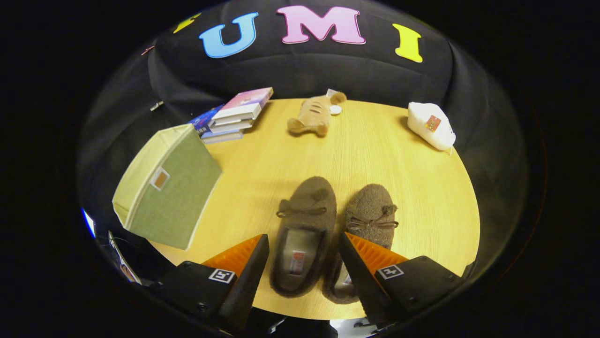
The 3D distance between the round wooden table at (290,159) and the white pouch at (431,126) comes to 42 cm.
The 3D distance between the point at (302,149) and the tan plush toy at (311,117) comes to 11 cm.
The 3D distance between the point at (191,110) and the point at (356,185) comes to 113 cm.
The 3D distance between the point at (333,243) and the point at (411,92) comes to 85 cm.
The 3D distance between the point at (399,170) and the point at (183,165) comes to 48 cm.
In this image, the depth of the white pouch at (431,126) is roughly 30 cm.
